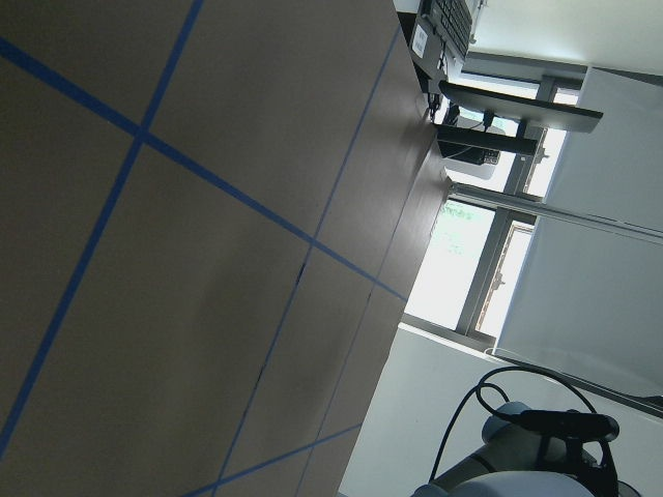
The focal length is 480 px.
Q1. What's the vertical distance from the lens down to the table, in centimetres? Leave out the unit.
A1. 32.6

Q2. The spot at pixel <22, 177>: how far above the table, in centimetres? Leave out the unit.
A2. 0.0

